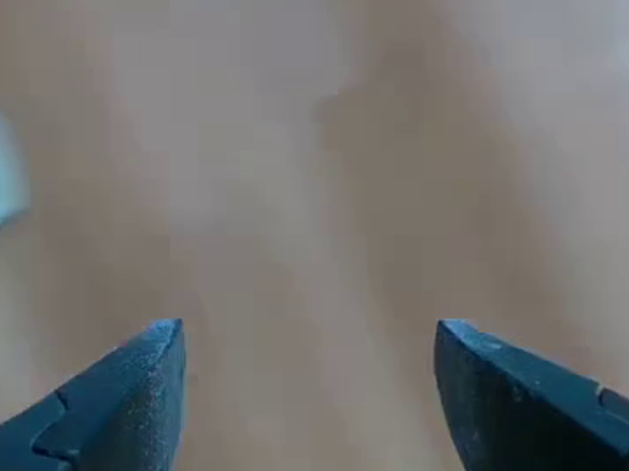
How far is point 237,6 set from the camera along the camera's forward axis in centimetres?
16.9

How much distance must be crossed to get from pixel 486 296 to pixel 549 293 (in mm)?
18

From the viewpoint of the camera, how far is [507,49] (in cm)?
17.2

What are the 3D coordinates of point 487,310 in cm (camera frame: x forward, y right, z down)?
(17.4, 5.1, 2.2)

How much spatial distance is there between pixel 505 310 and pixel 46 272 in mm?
139

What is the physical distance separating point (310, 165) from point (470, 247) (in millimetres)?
53

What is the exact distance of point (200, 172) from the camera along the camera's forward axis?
0.556 ft

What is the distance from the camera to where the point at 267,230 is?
17.1cm

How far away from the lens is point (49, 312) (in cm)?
16.8

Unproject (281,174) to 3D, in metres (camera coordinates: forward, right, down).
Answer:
(0.170, -0.010, -0.018)

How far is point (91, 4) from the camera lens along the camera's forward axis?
16.7cm

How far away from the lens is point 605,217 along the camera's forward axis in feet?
0.57

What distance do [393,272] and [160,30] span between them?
0.10 metres

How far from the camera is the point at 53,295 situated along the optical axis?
0.17 m

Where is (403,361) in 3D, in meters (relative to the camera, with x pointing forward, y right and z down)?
(0.173, 0.026, 0.038)

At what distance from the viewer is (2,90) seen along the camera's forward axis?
16.6 centimetres

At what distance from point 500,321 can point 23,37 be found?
167 millimetres
